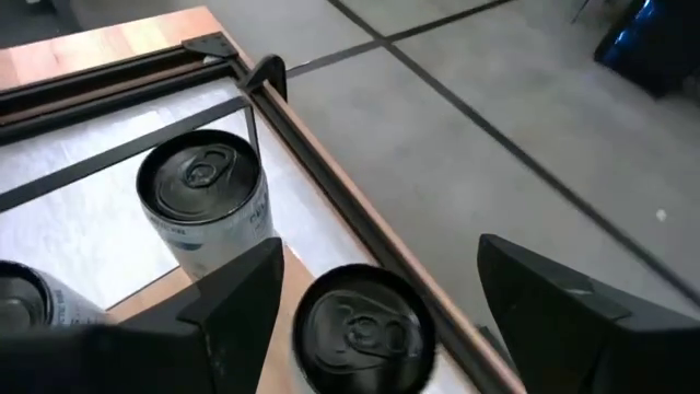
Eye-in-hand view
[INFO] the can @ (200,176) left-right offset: 79 millimeters to the left
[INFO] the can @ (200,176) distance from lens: 162 millimeters
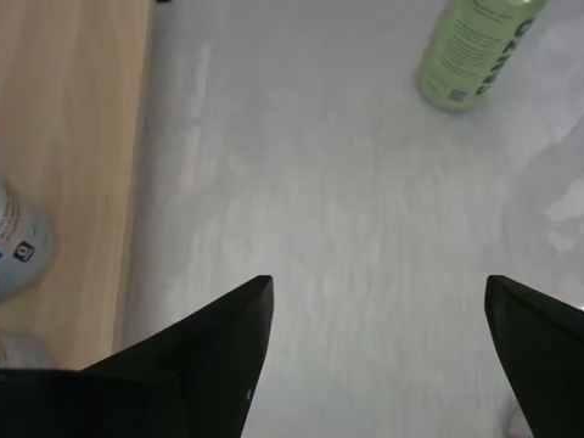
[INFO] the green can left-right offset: 88 millimeters to the right
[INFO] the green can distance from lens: 276 millimeters
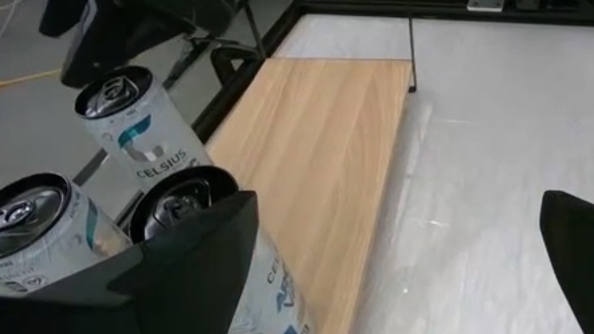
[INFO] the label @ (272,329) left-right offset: 59 millimeters to the left
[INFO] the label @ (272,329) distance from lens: 253 millimeters
